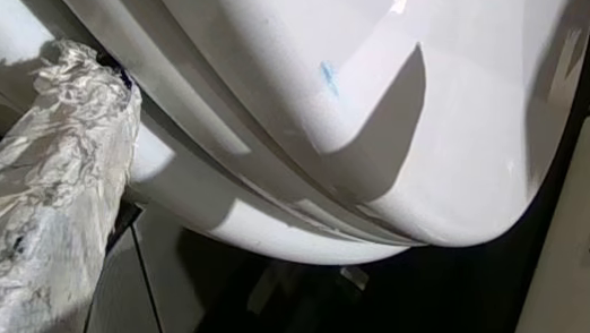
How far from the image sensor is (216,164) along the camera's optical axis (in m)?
0.17

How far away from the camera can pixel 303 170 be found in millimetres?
158

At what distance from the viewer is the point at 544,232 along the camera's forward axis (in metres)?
0.37

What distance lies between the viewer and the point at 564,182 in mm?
375

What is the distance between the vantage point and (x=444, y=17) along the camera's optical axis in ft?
0.58

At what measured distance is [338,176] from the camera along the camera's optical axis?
0.16 m

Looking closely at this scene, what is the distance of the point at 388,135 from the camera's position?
0.16m

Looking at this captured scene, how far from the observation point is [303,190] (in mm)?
169

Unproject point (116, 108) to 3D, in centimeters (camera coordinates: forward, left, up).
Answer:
(12.0, 2.9, 1.0)

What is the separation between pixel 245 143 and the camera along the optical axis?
0.15 m

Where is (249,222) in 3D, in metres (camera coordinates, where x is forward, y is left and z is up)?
(0.185, 0.011, -0.014)

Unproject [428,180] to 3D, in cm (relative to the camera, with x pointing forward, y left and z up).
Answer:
(18.8, -3.5, -0.4)
